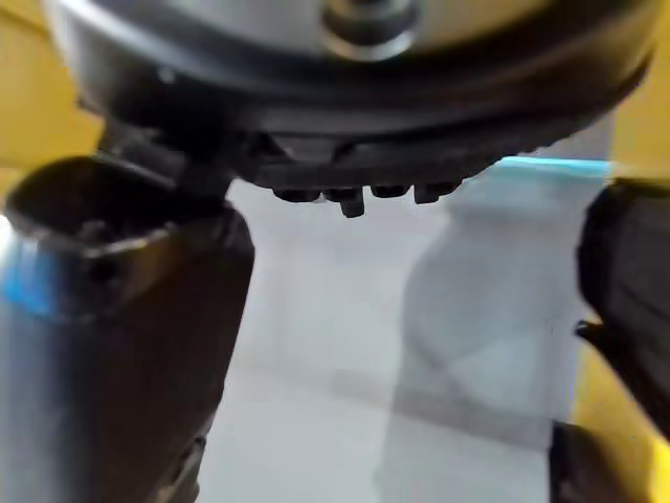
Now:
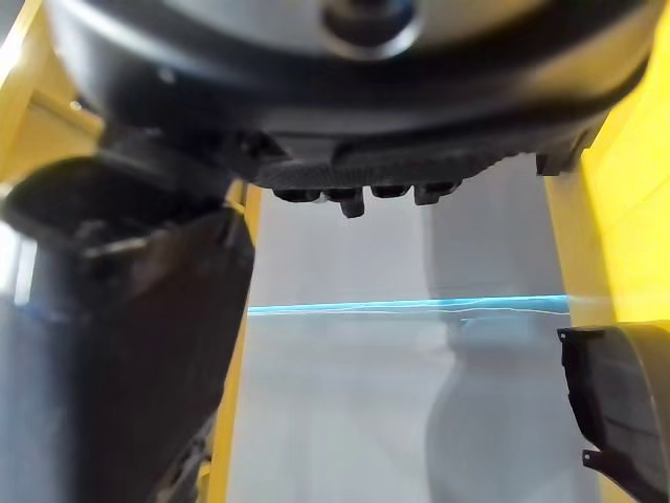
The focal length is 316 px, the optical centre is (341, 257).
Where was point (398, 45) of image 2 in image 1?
moved
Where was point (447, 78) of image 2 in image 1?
on the gripper
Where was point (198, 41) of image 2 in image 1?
on the gripper
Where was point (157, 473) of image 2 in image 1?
on the gripper
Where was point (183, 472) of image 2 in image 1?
on the gripper
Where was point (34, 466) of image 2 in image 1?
moved
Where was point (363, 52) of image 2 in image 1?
moved
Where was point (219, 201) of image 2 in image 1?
on the gripper
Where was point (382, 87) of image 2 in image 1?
on the gripper
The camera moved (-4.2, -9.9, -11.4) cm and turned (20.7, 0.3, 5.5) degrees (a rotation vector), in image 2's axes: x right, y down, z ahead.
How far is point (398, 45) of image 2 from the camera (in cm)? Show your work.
Same point in image 1: it moved, so can't triangulate
Estimated depth ≈ 4.5 cm
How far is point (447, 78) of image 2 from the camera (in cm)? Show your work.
Same point in image 1: it moves with the camera, so can't triangulate
Estimated depth ≈ 4.7 cm
